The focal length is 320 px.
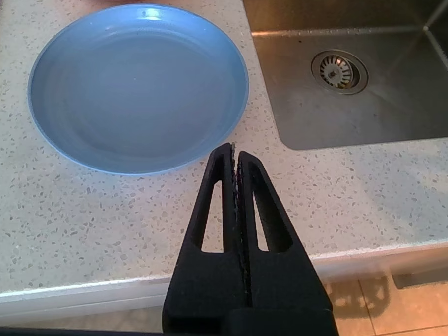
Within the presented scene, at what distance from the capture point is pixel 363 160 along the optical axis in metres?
0.30

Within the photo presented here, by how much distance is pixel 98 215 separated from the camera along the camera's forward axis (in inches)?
9.62

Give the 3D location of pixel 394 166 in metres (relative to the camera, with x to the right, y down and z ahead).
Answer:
(0.156, -0.002, 0.307)

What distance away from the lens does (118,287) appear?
233 mm

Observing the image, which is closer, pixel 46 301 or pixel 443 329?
pixel 46 301

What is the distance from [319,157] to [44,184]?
0.24m

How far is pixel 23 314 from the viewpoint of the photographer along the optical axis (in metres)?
0.26

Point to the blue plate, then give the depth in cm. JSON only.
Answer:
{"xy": [138, 86], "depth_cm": 30.4}

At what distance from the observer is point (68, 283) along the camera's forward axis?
22.1 cm

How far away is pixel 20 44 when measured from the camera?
0.31 meters

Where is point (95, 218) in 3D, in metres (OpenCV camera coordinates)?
(-0.100, 0.039, 0.243)

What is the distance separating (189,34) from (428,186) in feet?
0.88

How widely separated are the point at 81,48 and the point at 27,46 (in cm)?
5.5

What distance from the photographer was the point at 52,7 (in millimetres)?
332

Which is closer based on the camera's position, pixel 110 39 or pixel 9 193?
pixel 9 193

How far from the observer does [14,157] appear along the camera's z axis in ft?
0.83

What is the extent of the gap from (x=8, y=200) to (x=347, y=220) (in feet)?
0.90
